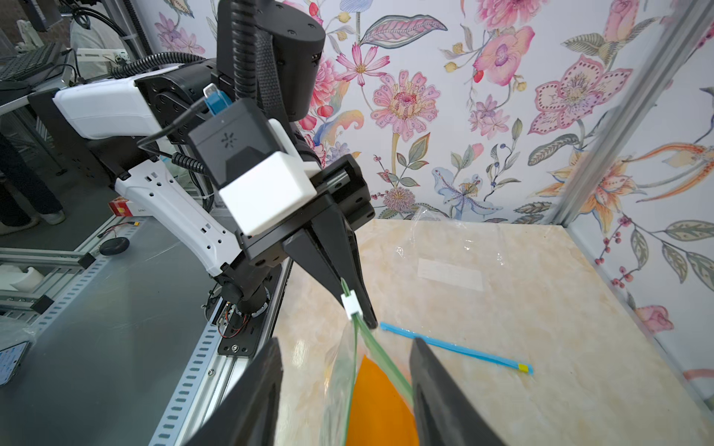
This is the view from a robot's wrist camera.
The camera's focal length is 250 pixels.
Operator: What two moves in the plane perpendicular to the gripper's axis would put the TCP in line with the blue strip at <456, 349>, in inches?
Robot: right: 7.6 inches, down: 12.5 inches
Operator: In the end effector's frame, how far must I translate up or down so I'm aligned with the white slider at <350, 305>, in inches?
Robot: down: 1.1 inches
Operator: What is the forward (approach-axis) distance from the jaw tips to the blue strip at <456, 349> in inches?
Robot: 9.5 inches
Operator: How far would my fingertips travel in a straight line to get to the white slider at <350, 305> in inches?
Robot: 2.4 inches
